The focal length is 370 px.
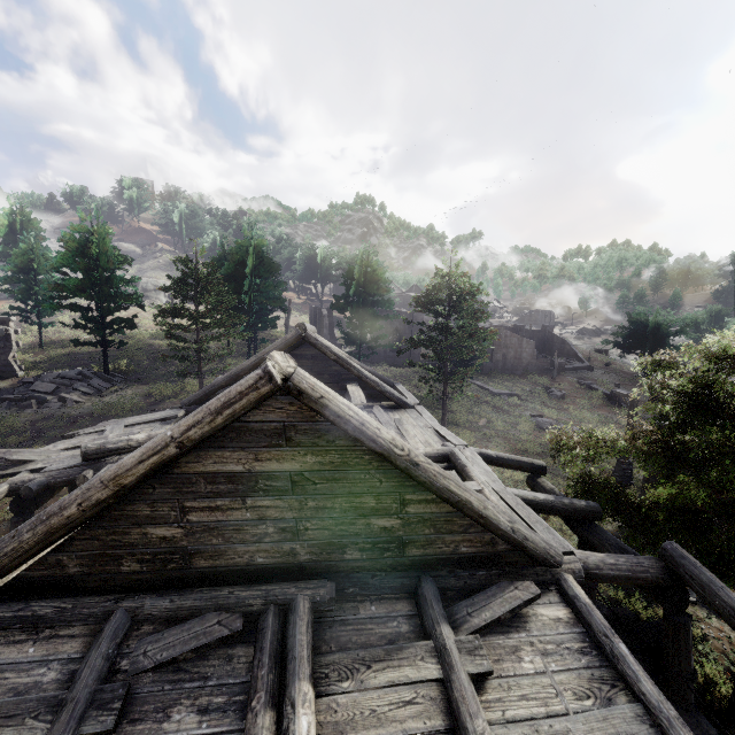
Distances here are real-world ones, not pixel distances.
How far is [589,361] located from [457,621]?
60.5m

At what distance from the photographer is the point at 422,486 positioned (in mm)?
5285

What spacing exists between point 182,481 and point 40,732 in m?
2.54

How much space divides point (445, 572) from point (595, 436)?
650 cm

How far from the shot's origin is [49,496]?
936 centimetres

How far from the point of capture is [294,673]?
4109 millimetres

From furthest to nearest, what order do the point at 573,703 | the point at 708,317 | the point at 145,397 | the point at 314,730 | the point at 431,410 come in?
the point at 708,317 → the point at 431,410 → the point at 145,397 → the point at 573,703 → the point at 314,730

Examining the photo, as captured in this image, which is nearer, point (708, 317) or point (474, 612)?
point (474, 612)

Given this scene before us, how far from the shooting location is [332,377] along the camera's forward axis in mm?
18953

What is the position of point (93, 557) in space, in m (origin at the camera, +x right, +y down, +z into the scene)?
(-3.62, 2.51, 4.86)

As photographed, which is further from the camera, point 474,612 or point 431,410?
point 431,410

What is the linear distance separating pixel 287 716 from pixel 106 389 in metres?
26.5

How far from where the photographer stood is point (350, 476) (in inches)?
201

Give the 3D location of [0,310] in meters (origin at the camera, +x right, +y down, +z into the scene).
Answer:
(-42.40, -6.57, 42.47)

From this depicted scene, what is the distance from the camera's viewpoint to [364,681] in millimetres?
4230

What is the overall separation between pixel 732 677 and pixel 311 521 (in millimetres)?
13159

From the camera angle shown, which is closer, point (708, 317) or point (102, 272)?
point (102, 272)

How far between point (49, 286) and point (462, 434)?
89.4ft

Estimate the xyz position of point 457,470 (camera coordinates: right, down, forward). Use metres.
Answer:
(2.36, 2.69, 9.61)

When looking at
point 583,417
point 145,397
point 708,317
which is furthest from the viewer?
point 708,317

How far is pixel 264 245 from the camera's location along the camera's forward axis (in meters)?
31.5

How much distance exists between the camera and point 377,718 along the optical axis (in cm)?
395

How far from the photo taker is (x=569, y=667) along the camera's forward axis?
15.1ft
